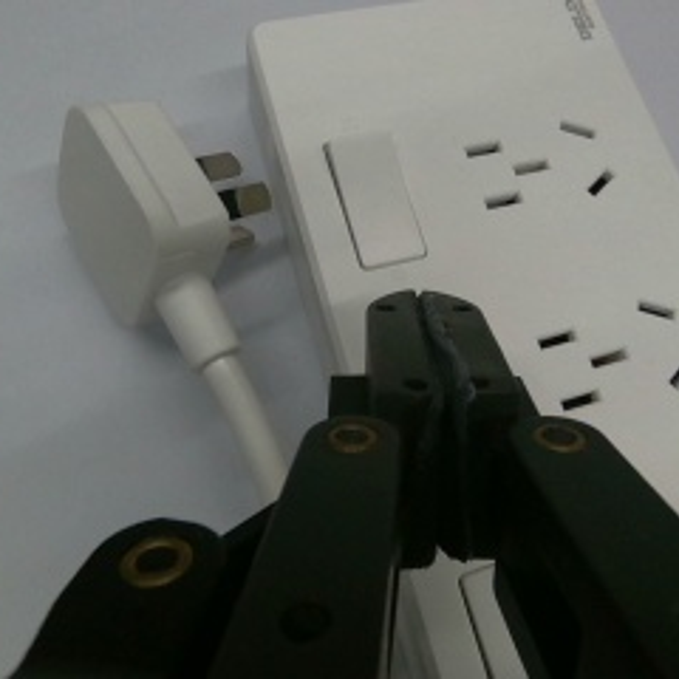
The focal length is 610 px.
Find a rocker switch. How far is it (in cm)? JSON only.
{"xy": [374, 199], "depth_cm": 12.4}
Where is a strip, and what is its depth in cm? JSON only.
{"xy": [567, 224], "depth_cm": 12.8}
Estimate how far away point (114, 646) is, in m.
0.050
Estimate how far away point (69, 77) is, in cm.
15.1
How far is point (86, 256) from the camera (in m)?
0.130
